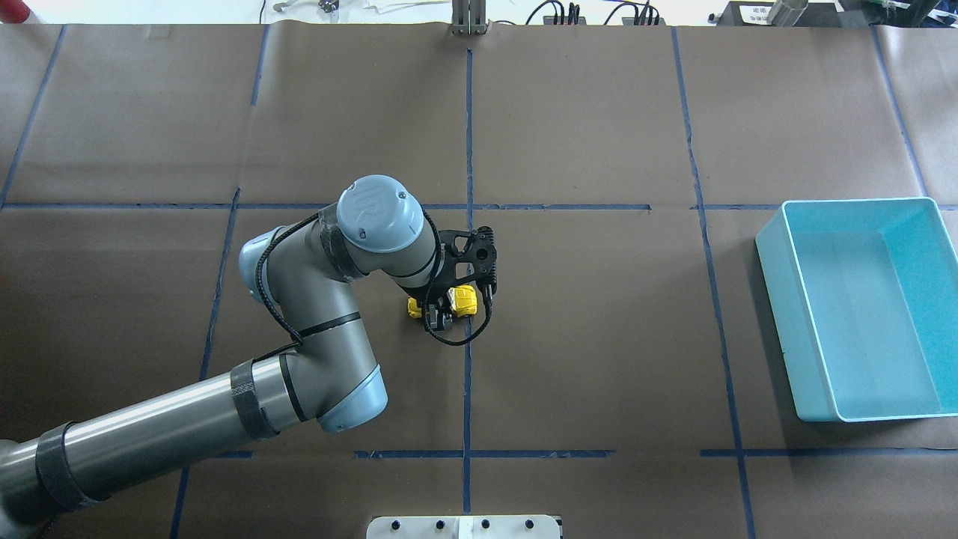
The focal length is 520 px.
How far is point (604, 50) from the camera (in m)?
1.025
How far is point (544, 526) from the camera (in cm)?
71.1
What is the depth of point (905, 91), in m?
0.991
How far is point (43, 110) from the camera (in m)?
0.957
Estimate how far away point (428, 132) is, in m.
0.950
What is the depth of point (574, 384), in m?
0.794
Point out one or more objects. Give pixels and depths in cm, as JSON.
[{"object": "turquoise plastic bin", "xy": [863, 293], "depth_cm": 83.9}, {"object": "aluminium frame post", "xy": [468, 17], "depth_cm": 99.0}, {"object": "red fire extinguisher", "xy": [11, 11], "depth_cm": 114.1}]
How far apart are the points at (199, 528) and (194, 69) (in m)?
0.803
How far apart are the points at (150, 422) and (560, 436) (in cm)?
51.8
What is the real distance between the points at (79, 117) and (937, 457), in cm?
151.0
